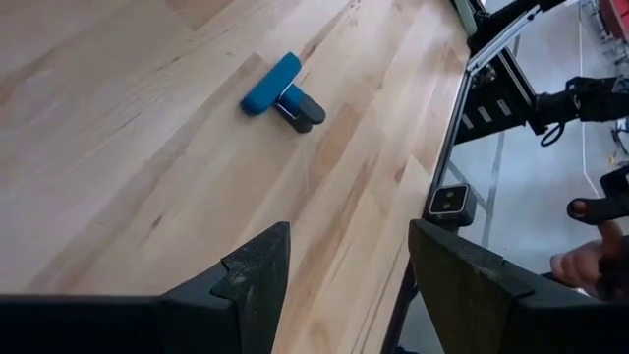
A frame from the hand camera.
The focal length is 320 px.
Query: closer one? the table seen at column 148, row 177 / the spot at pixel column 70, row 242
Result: the spot at pixel column 70, row 242
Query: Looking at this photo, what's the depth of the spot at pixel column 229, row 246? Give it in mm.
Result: 246 mm
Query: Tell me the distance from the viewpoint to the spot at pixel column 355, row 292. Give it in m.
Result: 0.311 m
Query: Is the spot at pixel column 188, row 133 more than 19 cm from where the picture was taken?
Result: yes
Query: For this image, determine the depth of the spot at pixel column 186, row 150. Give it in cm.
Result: 24.1 cm
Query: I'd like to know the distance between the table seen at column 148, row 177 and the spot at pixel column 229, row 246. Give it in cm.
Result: 7.7 cm
